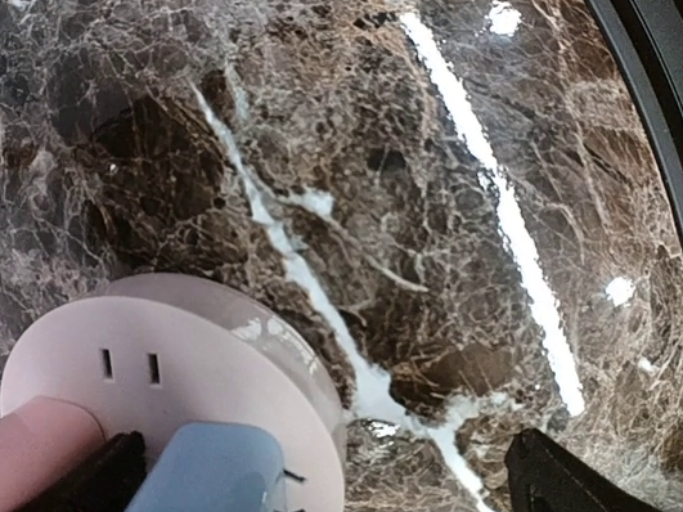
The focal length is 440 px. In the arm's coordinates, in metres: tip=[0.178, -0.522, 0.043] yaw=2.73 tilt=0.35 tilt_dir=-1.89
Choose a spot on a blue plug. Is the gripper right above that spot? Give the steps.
Blue plug: pixel (212, 480)
Going straight down, the gripper lands at: (332, 463)
Gap right in the image ≈ -0.021 m
Gap up in the image ≈ 0.009 m, ignoring height (the point only appears below the landing spot because of the viewpoint)
Image right, in the arm's axes = (cos(yaw), sin(yaw)) = (cos(2.73), sin(2.73)) = (-0.916, 0.400)
Image up, in the arm's axes = (-sin(yaw), cos(yaw)) = (-0.400, -0.916)
Move = gap right · image right + gap up · image up = -0.021 · (-0.916, 0.400) + 0.009 · (-0.400, -0.916) = (0.016, -0.017) m
Target = tip + move = (0.178, -0.522) + (0.016, -0.017) = (0.194, -0.539) m
Distance to move = √(0.016² + (-0.017)²) = 0.023 m
Lined up (within 0.02 m)? 0.023 ≥ 0.02, so no
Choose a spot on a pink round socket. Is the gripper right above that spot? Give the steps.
Pink round socket: pixel (178, 369)
Going straight down, the gripper lands at: (332, 463)
Gap right in the image ≈ -0.034 m
Gap up in the image ≈ 0.023 m
Image right, in the arm's axes = (cos(yaw), sin(yaw)) = (cos(2.73), sin(2.73)) = (-0.916, 0.400)
Image up, in the arm's axes = (-sin(yaw), cos(yaw)) = (-0.400, -0.916)
Move = gap right · image right + gap up · image up = -0.034 · (-0.916, 0.400) + 0.023 · (-0.400, -0.916) = (0.022, -0.035) m
Target = tip + move = (0.178, -0.522) + (0.022, -0.035) = (0.200, -0.557) m
Distance to move = √(0.022² + (-0.035)²) = 0.041 m
Lined up (within 0.02 m)? 0.041 ≥ 0.02, so no
